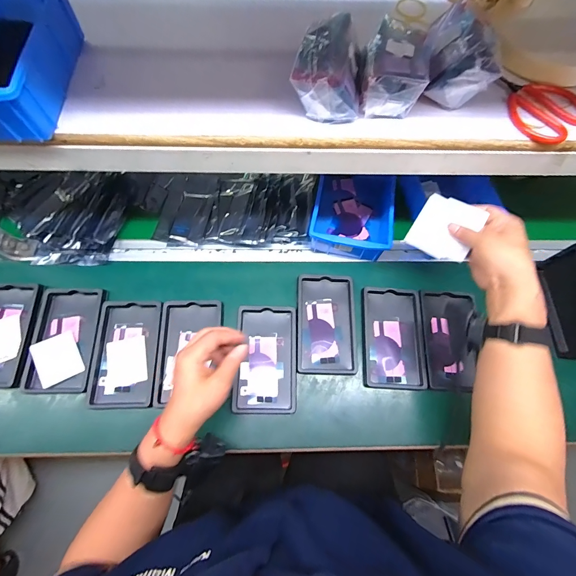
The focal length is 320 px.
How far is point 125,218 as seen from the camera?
563 mm

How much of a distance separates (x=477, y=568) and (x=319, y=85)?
42.3 centimetres

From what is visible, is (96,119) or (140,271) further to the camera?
(140,271)

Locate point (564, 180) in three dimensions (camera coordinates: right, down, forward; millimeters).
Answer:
(559, -217, 642)

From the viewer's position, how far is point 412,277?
1.970ft

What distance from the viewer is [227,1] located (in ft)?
1.51

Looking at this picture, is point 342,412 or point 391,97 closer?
point 391,97

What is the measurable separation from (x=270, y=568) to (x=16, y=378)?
17.26 inches

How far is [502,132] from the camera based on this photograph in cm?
37.4

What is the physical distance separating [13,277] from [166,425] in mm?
423

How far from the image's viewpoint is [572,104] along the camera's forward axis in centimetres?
38.9

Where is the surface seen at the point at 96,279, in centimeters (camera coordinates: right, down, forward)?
(-32.7, -1.4, 54.2)

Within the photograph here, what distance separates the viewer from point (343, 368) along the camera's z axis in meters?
0.49

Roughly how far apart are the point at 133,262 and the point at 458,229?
0.51 m

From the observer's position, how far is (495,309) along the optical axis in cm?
38.3

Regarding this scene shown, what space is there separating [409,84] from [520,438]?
398 mm

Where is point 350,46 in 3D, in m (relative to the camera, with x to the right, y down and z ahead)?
(0.068, -0.263, 0.345)

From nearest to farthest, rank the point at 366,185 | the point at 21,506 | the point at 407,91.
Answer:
the point at 407,91 → the point at 366,185 → the point at 21,506

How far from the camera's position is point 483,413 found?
0.38 metres

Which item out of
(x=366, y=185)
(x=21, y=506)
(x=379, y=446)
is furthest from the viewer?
(x=21, y=506)

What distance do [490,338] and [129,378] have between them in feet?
1.63

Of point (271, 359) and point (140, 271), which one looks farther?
point (140, 271)

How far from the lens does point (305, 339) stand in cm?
50.2
